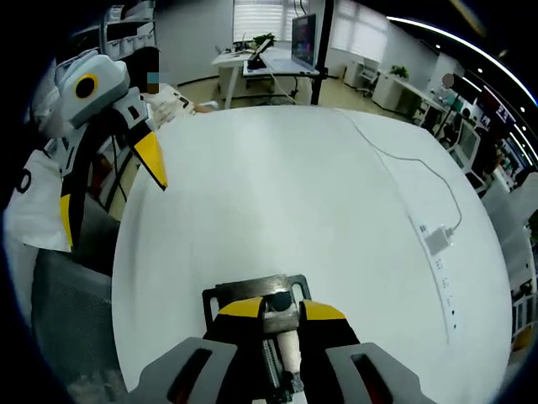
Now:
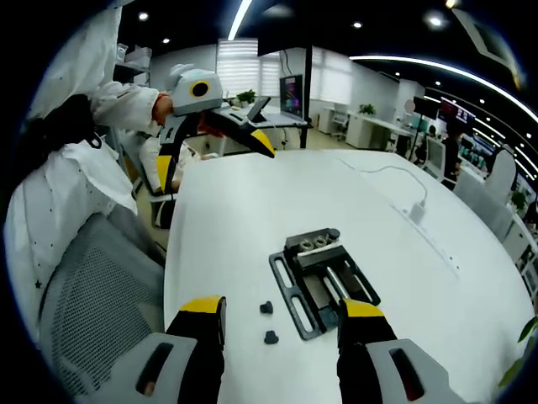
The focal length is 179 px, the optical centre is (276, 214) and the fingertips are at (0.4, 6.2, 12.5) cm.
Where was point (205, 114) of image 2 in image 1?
[107, 114]
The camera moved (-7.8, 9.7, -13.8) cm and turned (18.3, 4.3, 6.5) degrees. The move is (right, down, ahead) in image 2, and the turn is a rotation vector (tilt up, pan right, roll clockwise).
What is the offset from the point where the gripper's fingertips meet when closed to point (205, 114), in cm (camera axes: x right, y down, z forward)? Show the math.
Match in image 1: (107, 114)
Lens distortion: too large to triangulate
Depth ≈ 22.6 cm
Right of the camera ≈ -10.9 cm
Down from the camera ≈ -15.2 cm
Offset = (right, down, depth) − fingertips = (-10.9, -15.2, 22.6) − (0.4, 6.2, 12.5) = (-11.3, -21.4, 10.1) cm
Between the fingers? no
